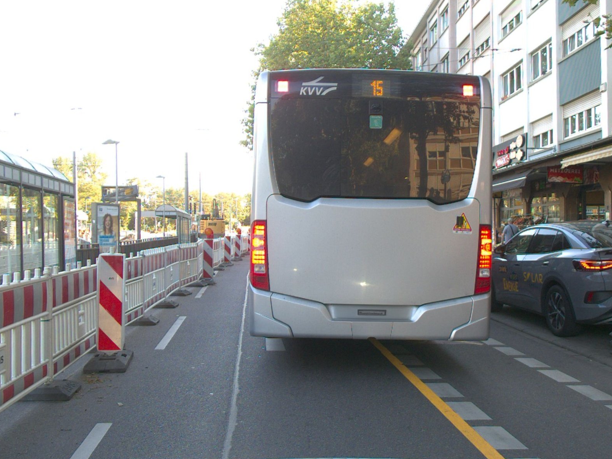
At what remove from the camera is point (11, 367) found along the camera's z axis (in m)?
4.83

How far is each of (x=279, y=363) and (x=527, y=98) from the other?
23.3 metres

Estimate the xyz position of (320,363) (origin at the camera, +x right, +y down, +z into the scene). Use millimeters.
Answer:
(141, 1265, 6198)

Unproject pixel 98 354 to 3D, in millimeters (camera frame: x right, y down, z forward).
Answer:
(-2232, 1286, 6784)

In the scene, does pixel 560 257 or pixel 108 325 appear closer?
pixel 108 325

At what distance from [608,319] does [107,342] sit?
6388 mm

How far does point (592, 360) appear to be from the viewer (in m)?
7.52

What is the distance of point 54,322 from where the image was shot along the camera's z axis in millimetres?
5764

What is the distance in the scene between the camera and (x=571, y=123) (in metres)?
22.2

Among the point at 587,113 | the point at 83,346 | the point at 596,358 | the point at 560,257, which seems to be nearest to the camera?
the point at 83,346

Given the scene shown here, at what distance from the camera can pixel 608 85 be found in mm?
19175

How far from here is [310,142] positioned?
6.29 m

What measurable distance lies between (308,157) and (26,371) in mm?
3128

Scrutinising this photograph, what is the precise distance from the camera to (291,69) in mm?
6322

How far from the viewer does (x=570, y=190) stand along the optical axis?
22.5 meters

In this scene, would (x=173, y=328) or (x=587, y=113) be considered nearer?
(x=173, y=328)

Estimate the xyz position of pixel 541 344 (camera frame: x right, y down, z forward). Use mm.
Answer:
(3206, 1493, 8458)

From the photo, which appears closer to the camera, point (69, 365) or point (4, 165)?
point (69, 365)

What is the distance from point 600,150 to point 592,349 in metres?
9.57

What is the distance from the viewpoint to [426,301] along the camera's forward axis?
626 cm

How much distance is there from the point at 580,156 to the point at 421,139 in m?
12.7

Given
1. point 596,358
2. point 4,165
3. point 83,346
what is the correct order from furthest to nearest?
point 4,165 → point 596,358 → point 83,346

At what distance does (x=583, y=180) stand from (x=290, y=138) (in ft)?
55.5
